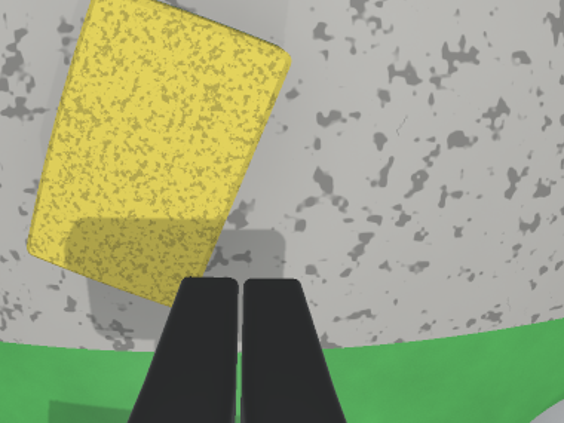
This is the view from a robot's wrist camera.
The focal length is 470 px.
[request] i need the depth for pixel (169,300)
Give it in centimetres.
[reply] 15.1 cm.
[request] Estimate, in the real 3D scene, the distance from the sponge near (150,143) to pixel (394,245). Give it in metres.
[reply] 0.103 m.
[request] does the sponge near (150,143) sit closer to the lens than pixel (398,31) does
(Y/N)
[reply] Y.
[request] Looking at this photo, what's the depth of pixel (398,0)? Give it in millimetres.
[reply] 146 mm.
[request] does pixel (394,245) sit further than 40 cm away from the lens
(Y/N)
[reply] N.
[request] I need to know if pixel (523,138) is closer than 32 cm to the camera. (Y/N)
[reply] Y.
